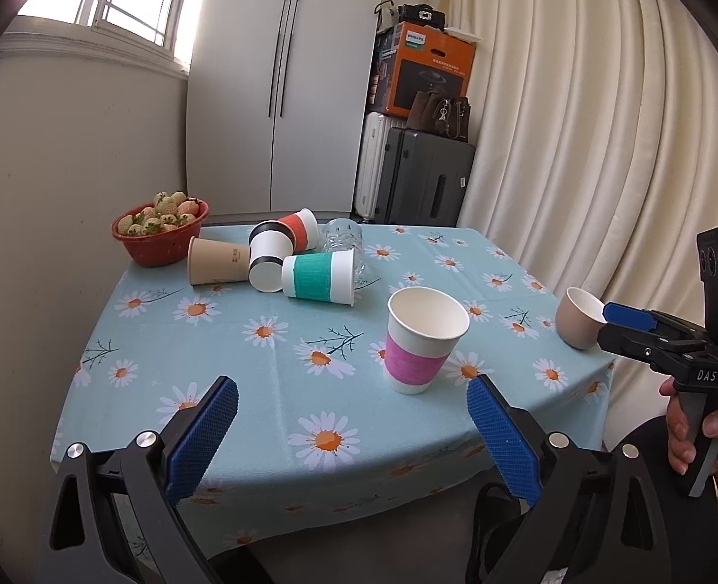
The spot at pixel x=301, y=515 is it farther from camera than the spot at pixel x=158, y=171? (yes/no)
No.

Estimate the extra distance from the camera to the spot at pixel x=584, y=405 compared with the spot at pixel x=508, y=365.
2.1 in.

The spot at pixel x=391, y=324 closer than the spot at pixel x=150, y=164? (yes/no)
Yes.

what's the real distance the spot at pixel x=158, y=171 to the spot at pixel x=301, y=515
54.6 in.

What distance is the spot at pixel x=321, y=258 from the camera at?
14.4 in.

